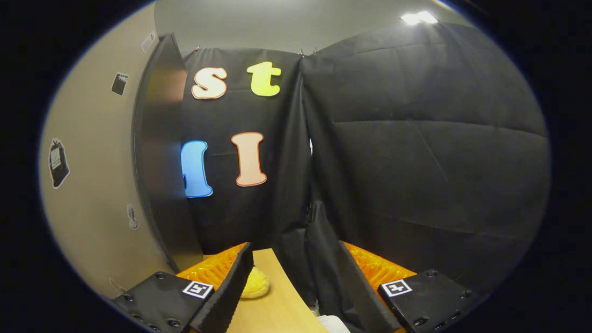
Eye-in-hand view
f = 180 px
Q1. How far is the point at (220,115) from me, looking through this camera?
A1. ~74.2 centimeters

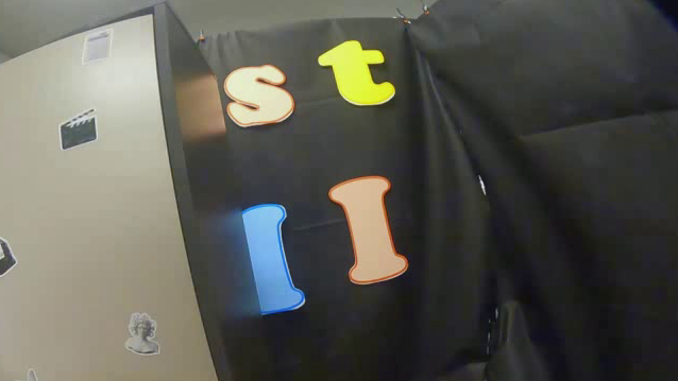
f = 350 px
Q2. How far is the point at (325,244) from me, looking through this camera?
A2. ~82.8 centimeters

